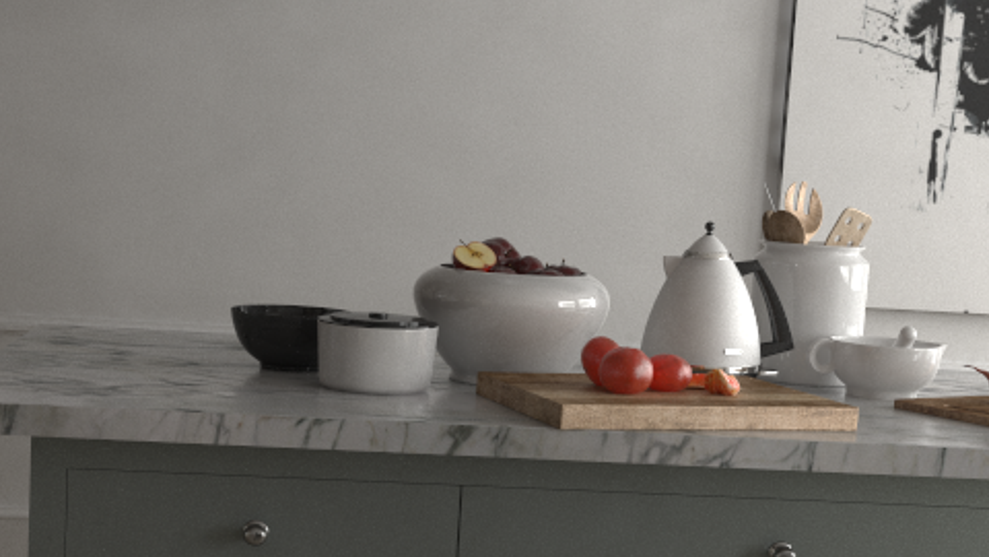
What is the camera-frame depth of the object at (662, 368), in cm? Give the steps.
Edge pixels: (580, 353), (737, 391)
Physical size parallel to the image plane ≈ 20.4 cm
Apparent size = √((737 − 580)² + (391 − 353)²) = 162 px
Focal length ≈ 1830 px
Depth = focal length × physical size / apparent size = 1830 × 20.4 / 162 = 230.4 cm
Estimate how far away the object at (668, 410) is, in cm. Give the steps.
Edge pixels: (480, 398), (846, 403)
Physical size parallel to the image plane ≈ 46.8 cm
Apparent size = √((846 − 480)² + (403 − 398)²) = 366 px
Depth = focal length × physical size / apparent size = 1830 × 46.8 / 366 = 234.0 cm
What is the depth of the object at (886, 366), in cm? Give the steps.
Edge pixels: (814, 366), (945, 345)
Physical size parallel to the image plane ≈ 19.2 cm
Apparent size = √((945 − 814)² + (366 − 345)²) = 133 px
Depth = focal length × physical size / apparent size = 1830 × 19.2 / 133 = 264.2 cm
